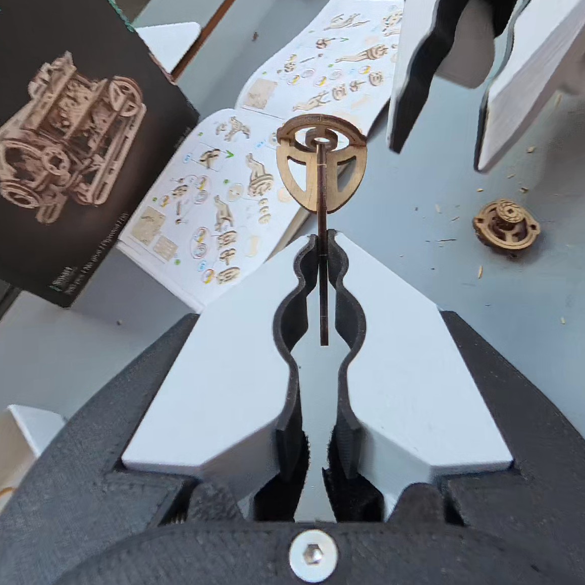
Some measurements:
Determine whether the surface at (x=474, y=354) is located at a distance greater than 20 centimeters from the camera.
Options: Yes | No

No

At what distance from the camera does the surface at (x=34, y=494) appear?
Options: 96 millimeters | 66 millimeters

66 millimeters

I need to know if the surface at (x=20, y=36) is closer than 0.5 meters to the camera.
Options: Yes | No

Yes

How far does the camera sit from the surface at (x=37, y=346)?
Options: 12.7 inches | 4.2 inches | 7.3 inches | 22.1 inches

12.7 inches

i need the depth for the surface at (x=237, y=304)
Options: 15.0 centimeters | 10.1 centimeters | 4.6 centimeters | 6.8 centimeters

10.1 centimeters

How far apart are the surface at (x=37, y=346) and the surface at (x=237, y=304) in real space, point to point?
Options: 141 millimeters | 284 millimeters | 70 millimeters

284 millimeters

